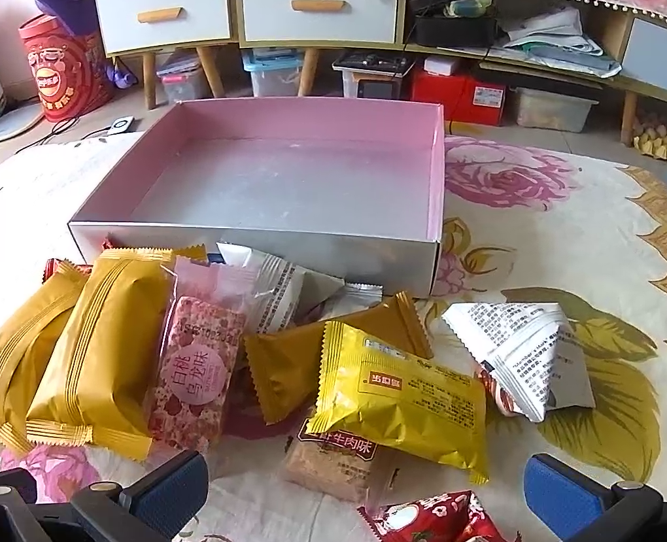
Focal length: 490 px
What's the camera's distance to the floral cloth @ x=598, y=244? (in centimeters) Its depth is about 34.7 cm.
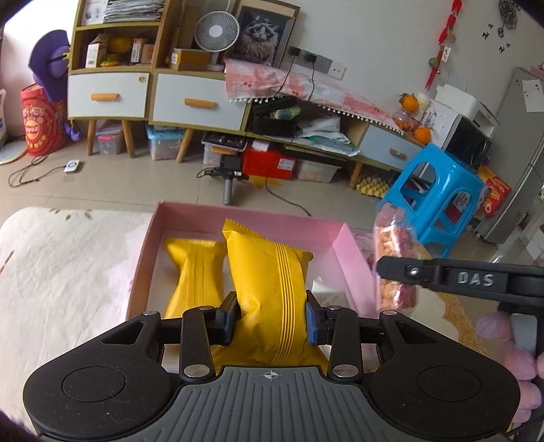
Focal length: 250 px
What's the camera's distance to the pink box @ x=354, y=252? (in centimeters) Its depth is about 32.1 cm.
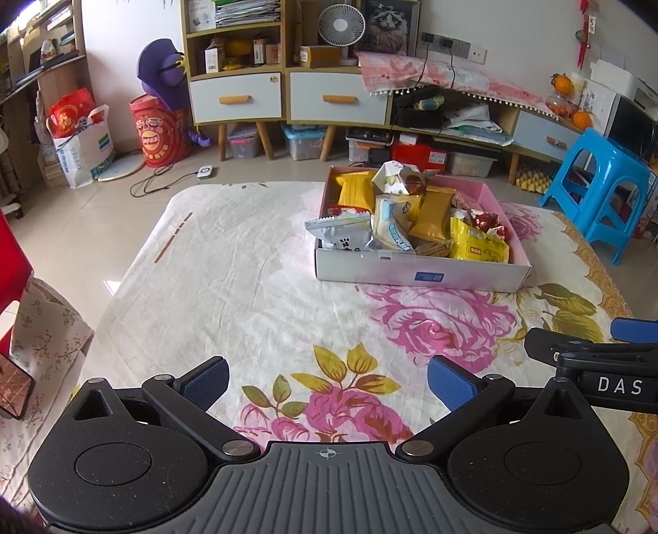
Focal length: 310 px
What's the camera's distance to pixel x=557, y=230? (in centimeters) Its depth is about 45.0 cm.
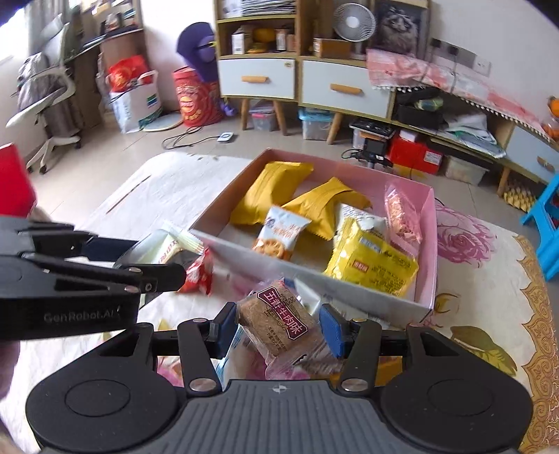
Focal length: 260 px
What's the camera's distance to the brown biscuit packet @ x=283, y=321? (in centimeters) Its depth is about 13.1 cm.
